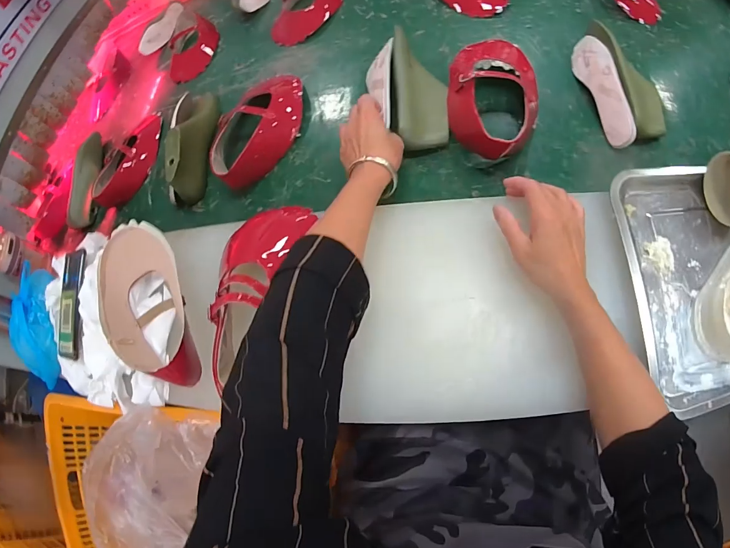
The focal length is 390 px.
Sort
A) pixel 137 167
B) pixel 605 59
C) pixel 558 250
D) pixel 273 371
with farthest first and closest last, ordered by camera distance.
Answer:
1. pixel 137 167
2. pixel 605 59
3. pixel 558 250
4. pixel 273 371

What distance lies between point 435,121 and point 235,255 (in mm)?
318

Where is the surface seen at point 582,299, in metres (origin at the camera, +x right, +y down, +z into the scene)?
(0.200, 0.025, 0.315)

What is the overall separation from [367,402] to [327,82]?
1.710 feet

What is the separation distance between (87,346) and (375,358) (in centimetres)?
44.7

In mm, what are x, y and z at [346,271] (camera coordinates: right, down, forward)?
(-15, -2, 328)

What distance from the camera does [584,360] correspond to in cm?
31.2

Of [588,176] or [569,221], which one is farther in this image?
[588,176]

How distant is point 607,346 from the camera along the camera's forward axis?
0.956 feet

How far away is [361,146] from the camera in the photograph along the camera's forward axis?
0.431m

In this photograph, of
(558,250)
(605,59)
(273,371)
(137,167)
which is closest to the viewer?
(273,371)

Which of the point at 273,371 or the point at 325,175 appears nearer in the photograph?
the point at 273,371

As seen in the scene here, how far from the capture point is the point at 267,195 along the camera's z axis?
0.570 metres

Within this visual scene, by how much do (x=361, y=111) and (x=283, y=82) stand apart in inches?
10.59

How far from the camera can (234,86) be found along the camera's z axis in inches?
26.48

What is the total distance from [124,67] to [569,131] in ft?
3.855

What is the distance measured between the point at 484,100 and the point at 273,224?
0.362m

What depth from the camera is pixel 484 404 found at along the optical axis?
0.373m

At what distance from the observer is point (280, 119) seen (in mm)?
547

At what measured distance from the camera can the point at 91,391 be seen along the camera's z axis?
1.590ft

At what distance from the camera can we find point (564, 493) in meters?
0.368

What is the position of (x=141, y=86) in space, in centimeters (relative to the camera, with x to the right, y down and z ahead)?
(-63.2, -49.6, 83.1)

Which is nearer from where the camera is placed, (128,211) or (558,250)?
(558,250)
